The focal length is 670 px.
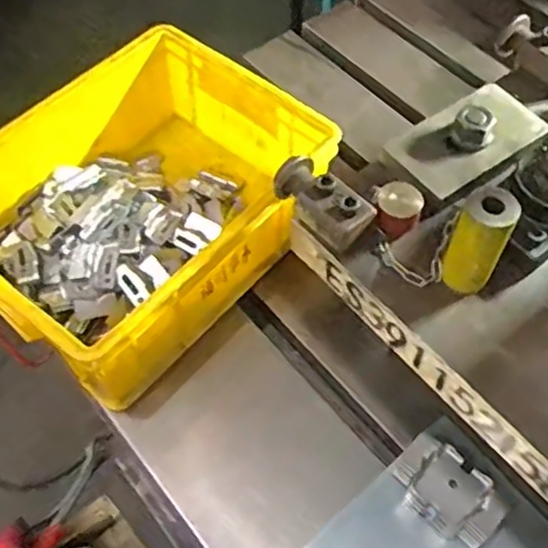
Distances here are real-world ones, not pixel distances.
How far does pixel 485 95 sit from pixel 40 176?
475mm

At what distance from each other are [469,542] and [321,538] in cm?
12.5

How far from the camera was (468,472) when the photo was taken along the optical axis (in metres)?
0.578

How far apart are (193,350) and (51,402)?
45.19 inches

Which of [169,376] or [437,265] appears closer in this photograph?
[437,265]

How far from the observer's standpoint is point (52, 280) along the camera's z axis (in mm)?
647

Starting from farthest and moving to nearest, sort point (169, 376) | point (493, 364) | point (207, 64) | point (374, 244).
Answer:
point (207, 64)
point (169, 376)
point (374, 244)
point (493, 364)

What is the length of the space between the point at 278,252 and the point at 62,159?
0.262 m

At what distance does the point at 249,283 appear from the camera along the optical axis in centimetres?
70.4

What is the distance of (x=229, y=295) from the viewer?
2.258 feet

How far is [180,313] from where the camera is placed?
0.649 m

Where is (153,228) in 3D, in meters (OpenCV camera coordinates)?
(-0.123, -0.047, 0.696)

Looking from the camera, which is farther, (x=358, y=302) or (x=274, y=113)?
(x=274, y=113)

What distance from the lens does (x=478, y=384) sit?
0.521 m

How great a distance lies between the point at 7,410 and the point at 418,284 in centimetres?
140.4

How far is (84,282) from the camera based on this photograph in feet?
2.088

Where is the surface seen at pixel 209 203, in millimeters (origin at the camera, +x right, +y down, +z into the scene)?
(-72, -79, 754)

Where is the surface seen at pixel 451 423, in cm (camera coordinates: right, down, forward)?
(16.5, 13.8, 62.7)

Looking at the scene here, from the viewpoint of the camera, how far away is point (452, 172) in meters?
0.621

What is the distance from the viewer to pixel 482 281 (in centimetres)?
55.8

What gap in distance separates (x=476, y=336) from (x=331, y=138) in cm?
25.1

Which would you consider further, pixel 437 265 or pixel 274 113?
pixel 274 113

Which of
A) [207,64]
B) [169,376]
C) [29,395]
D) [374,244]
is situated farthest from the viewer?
[29,395]
